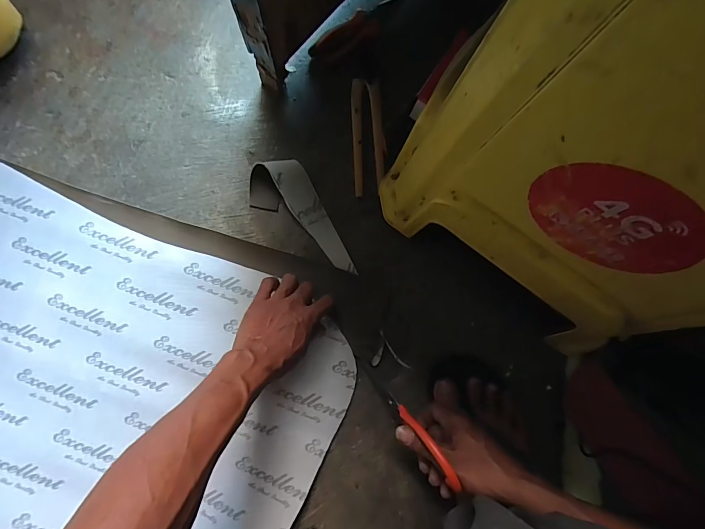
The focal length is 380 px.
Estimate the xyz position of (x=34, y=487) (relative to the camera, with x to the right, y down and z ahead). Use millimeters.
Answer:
(-420, 294, 501)

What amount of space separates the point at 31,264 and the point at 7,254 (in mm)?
39

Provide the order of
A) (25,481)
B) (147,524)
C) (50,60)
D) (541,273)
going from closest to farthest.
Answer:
(147,524)
(541,273)
(25,481)
(50,60)

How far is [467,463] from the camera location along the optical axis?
0.394m

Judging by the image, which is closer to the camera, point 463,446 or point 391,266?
point 463,446

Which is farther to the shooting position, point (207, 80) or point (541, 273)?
point (207, 80)

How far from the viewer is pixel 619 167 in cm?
23.8

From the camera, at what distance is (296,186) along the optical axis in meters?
0.542

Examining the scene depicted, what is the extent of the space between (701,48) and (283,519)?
1.879ft

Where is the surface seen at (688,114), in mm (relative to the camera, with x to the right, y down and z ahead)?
(168, -75, 190)

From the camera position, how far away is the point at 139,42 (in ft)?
1.915

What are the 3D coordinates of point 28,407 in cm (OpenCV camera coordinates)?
(-44.3, 19.4, 51.7)

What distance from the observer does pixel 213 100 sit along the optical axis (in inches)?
22.70

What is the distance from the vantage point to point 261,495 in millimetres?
493

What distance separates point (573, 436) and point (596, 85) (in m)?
0.470

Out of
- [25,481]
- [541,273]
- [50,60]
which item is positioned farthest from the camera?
[50,60]

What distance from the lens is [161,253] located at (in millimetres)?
544

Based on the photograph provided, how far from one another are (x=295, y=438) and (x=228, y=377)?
0.183m

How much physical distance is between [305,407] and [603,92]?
46.6 cm

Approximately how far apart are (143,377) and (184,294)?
125mm

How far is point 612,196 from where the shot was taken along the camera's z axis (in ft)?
0.855

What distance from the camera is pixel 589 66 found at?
0.202 metres

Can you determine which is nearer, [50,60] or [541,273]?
[541,273]
